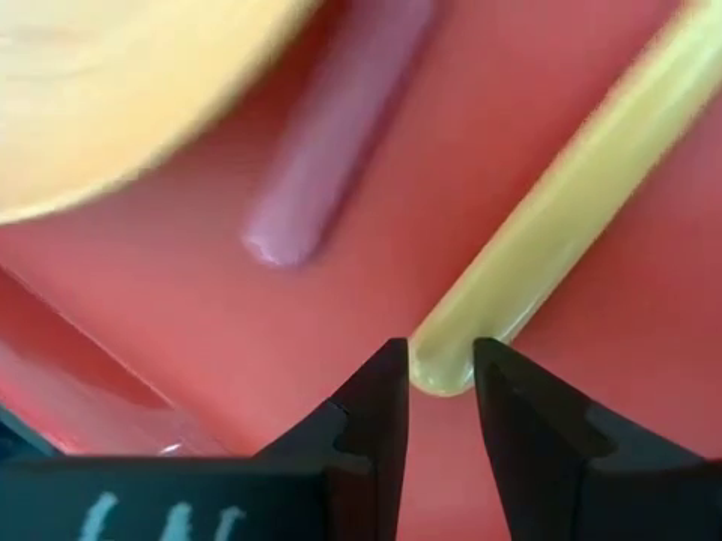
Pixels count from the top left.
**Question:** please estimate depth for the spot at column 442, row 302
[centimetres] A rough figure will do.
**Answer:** approx. 11 centimetres

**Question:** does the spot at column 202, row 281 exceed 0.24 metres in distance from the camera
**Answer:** no

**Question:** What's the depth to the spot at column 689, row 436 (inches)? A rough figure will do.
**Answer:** approx. 4 inches

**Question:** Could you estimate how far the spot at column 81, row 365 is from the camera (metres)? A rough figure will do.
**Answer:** approx. 0.15 metres

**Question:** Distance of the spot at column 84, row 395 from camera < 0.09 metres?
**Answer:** no

